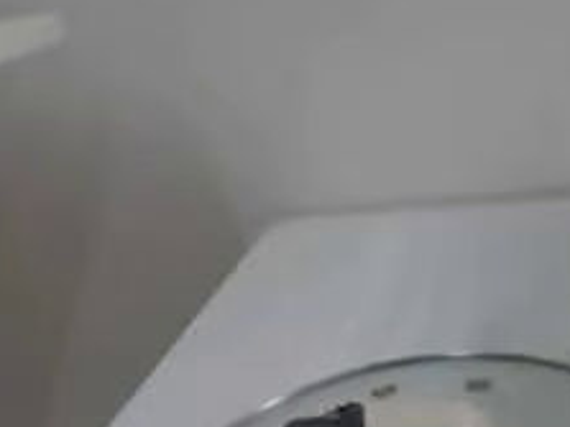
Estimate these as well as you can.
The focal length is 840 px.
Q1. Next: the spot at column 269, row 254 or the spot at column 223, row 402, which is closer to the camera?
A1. The spot at column 223, row 402 is closer.

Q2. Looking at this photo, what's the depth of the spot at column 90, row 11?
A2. I'd estimate 76.0 cm.

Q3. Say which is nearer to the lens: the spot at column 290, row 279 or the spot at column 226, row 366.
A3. That's the spot at column 226, row 366.

